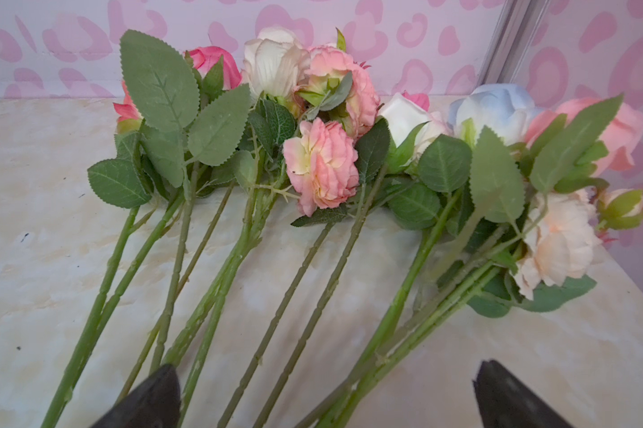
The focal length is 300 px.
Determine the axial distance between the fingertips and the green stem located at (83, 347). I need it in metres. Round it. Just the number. 0.05
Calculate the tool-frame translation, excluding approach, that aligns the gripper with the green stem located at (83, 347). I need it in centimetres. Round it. 12 to the left, then 4 down
